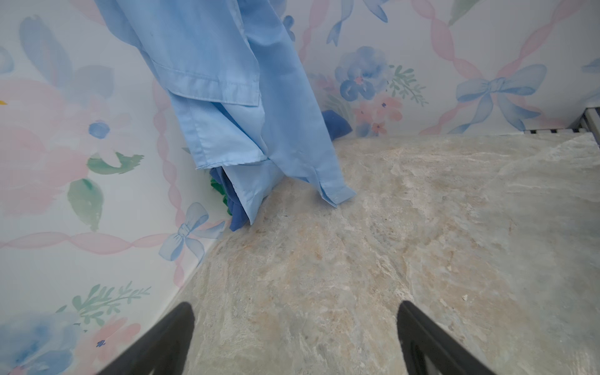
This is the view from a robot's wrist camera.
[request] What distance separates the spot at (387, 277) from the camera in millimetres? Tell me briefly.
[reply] The depth is 355 millimetres.
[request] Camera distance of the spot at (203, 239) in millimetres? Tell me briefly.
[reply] It's roughly 566 millimetres from the lens.
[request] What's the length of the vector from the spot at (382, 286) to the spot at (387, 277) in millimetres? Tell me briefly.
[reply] Roughly 18 millimetres in a straight line.
